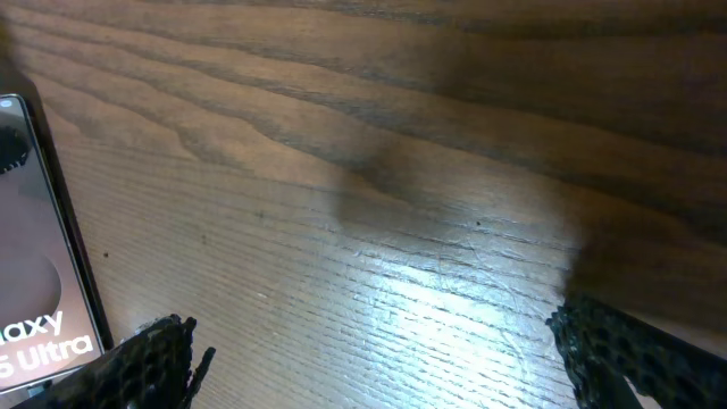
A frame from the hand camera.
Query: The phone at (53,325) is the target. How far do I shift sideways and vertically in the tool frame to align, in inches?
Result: left by 7.3 in, then down by 3.4 in
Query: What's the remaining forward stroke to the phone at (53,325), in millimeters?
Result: 95 mm
